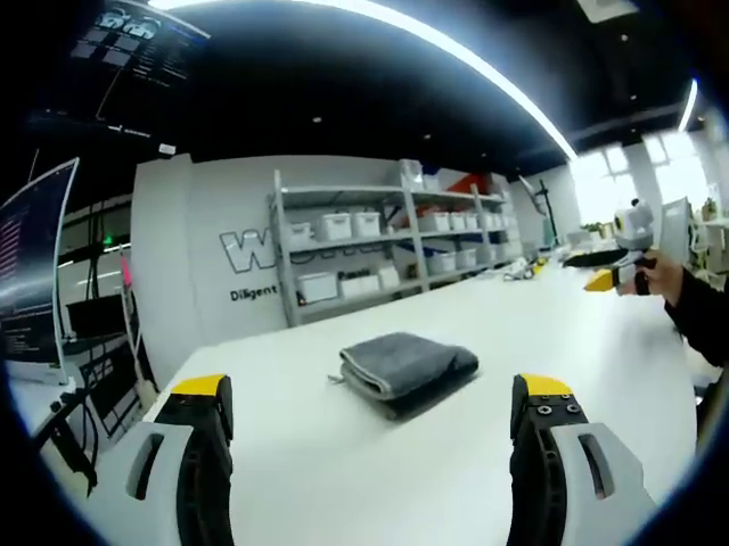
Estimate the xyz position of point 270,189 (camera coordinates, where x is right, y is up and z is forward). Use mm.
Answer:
(-1182, 1009, 2630)

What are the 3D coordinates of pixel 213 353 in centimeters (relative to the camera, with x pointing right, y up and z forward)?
(-54.7, -28.4, 69.4)

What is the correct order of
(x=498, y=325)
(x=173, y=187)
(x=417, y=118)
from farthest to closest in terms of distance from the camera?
(x=417, y=118) > (x=173, y=187) > (x=498, y=325)

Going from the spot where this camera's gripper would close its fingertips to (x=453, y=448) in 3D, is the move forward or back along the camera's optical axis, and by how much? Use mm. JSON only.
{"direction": "forward", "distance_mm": 58}

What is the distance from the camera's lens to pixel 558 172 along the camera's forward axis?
4128mm

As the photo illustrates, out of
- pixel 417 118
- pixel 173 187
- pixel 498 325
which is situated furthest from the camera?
pixel 417 118

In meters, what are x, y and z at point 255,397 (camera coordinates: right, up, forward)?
(-0.202, -0.223, 0.358)

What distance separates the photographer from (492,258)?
3661 mm

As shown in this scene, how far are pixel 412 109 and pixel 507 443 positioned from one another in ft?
10.619

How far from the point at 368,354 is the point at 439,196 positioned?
327.6 cm

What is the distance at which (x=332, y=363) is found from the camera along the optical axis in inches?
20.01

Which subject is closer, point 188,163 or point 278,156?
point 188,163

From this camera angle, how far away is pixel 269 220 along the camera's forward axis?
259.8cm

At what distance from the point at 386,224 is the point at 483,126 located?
2.243 m

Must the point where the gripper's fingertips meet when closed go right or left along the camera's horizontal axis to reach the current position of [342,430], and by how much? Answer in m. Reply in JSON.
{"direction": "left", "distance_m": 0.030}

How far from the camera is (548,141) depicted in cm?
328.8

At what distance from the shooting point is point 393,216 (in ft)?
11.227

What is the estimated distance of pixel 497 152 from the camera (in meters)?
3.779

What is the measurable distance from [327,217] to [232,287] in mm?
1260

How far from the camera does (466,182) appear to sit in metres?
4.585

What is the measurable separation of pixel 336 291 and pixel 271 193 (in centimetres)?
140.9

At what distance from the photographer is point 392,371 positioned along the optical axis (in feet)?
0.986

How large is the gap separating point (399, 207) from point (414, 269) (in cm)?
93.8

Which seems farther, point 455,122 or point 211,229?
point 455,122

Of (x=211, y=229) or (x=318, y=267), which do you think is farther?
(x=318, y=267)

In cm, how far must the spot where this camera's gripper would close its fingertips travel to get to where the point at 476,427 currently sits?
18.6

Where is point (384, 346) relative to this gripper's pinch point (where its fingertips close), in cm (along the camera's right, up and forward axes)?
(3.0, -7.8, 28.6)
